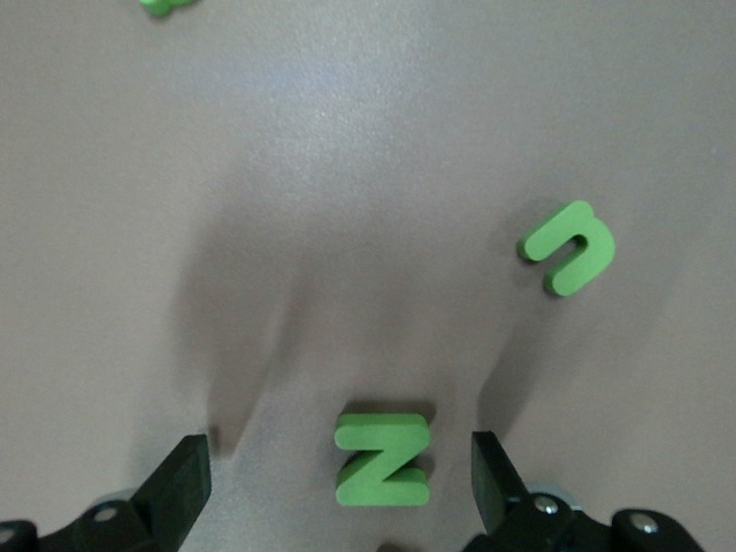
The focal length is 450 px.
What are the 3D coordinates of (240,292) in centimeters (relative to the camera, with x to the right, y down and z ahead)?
(-4.2, 0.5, 14.4)

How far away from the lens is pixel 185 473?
0.13 meters

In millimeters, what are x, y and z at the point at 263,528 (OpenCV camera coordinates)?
(-38, 89, 158)

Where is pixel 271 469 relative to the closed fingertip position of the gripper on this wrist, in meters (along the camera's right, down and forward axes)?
(-0.023, 0.007, -0.010)

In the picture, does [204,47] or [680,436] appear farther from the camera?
[680,436]

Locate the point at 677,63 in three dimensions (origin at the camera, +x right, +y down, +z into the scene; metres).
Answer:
(0.094, -0.065, 0.135)

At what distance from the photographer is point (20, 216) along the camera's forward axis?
0.459ft

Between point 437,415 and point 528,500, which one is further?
point 437,415

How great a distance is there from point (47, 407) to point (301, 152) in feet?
0.40

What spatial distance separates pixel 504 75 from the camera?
135 mm

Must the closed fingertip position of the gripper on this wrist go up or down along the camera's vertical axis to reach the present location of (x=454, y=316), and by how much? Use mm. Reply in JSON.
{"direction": "up", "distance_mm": 47}

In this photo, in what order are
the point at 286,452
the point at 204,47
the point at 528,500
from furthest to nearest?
1. the point at 286,452
2. the point at 204,47
3. the point at 528,500

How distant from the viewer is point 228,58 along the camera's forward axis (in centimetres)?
13.3

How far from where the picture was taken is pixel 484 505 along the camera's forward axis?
131 millimetres

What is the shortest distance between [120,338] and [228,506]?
0.228ft

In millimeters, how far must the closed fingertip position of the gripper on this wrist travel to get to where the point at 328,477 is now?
14

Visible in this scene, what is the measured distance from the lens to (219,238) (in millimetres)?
142

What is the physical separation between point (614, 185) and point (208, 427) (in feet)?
0.51

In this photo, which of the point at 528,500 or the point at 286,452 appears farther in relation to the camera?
the point at 286,452

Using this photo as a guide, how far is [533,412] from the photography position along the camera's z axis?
152 millimetres

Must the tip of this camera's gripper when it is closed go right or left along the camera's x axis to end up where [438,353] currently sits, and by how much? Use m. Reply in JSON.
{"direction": "right", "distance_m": 0.034}

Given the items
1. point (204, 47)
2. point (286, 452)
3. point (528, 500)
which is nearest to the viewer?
point (528, 500)

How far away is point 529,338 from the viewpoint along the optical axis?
14.8 centimetres

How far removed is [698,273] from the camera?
0.14m

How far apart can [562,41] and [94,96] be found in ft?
0.47

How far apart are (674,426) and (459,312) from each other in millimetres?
87

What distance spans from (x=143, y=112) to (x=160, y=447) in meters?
0.11
